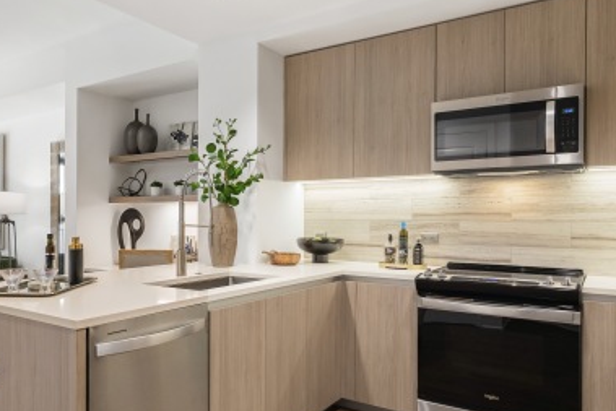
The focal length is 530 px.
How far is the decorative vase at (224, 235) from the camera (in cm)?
320.1
